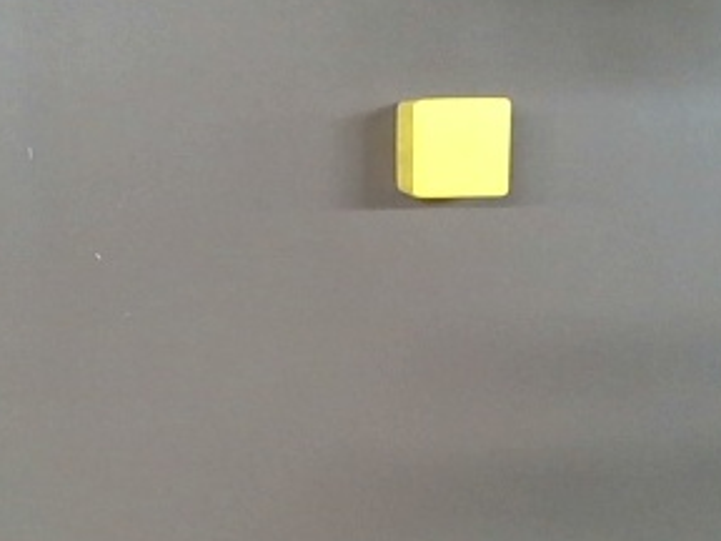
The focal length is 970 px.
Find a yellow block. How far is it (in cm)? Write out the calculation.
Pixel: (451, 141)
Edge pixels: (453, 98), (453, 196)
Size in pixels = 196 − 98 = 98 px
Real size ≈ 4.9 cm
Distance from the camera = focal length × real size / size in pixels = 970 × 4.9 / 98 = 48.5 cm
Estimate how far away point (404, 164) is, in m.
0.516
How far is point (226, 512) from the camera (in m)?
0.581
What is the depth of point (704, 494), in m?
0.582
